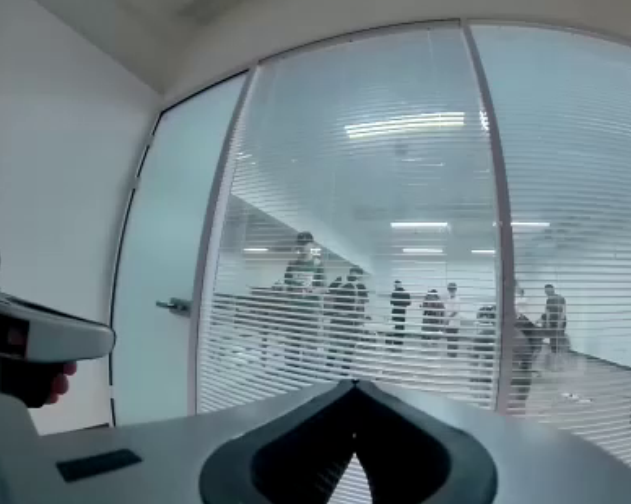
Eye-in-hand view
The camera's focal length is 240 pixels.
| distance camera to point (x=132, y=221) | 1.37m |
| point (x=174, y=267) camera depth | 1.07m |
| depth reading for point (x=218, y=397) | 0.82m |
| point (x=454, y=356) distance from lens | 0.54m |
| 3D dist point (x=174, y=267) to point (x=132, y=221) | 0.63m |
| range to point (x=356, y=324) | 0.67m |
